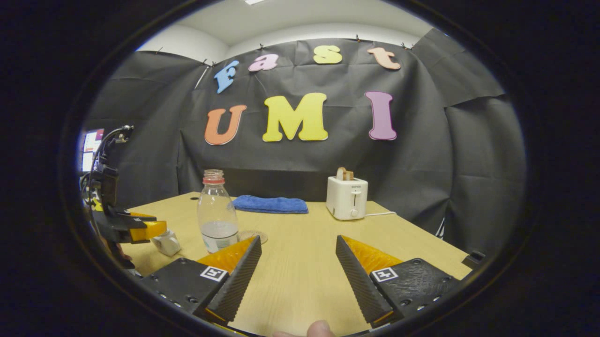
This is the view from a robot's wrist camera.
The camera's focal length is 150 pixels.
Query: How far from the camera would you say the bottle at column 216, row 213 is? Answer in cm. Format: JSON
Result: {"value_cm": 18}
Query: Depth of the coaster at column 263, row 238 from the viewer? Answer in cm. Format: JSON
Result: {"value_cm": 39}
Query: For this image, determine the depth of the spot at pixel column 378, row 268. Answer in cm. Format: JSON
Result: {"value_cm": 7}
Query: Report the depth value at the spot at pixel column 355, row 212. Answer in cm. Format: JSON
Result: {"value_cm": 50}
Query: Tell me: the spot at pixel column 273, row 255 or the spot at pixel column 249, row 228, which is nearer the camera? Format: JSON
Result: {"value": "spot at pixel column 273, row 255"}
